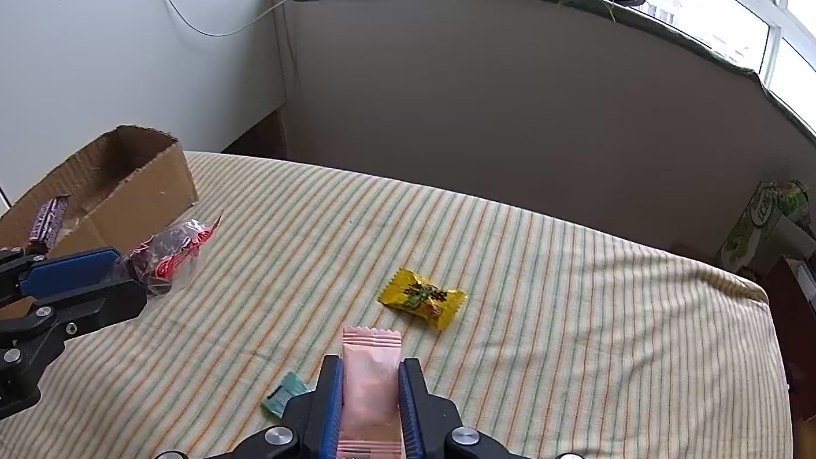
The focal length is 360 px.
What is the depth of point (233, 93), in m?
0.593
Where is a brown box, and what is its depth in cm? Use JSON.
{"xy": [128, 184], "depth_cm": 22.1}
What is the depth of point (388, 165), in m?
0.779
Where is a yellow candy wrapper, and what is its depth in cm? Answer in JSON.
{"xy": [410, 294], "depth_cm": 21.5}
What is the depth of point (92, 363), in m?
0.188
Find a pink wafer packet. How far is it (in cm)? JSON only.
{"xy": [371, 435], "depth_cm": 11.4}
